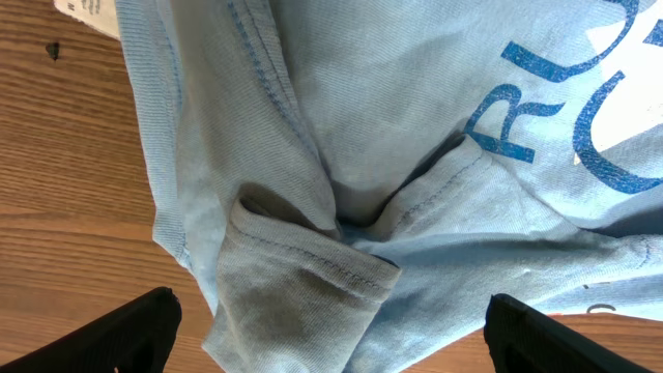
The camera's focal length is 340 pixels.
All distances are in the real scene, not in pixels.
As the crow flies, pixel 64,164 to pixel 375,292 is 166 mm.
Pixel 63,29 sits 129 mm from the camera.
Between pixel 429,336 and pixel 64,164, the more distant from the lens is pixel 429,336.
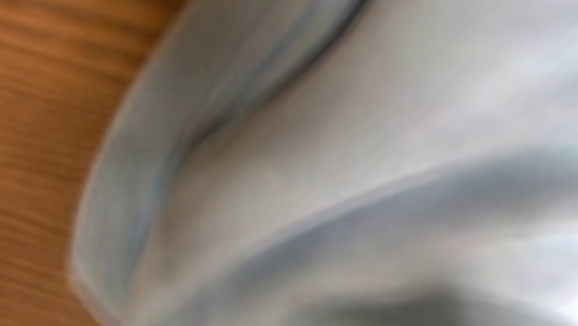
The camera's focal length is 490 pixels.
As the crow flies, pixel 267,215 to pixel 168,172 is 29 mm.
Pixel 17,143 sits 138 mm from the camera.
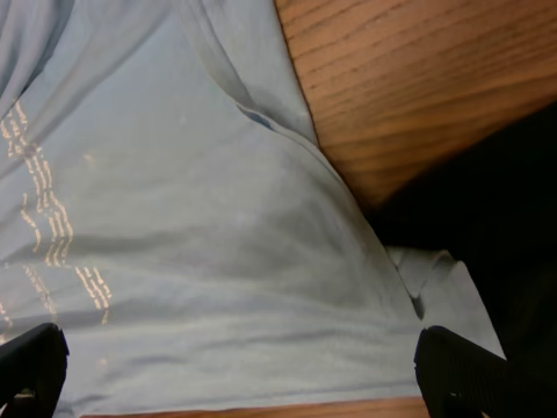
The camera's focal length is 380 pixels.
As the crow flies, pixel 474,69 to pixel 390,124 is 47 mm.
Pixel 474,69 sits 199 mm from the camera.
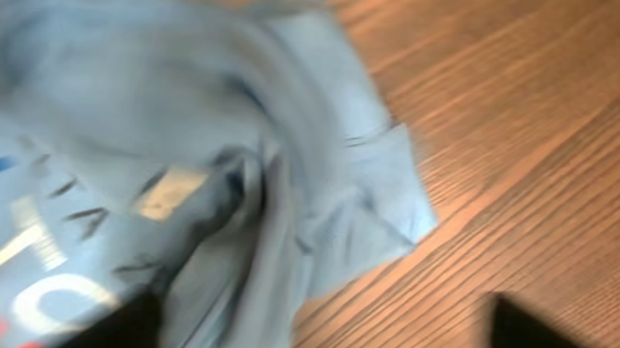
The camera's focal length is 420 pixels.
As the crow flies, pixel 487,230 to pixel 470,69 is 99 mm.
Pixel 470,69 sits 215 mm from the camera.
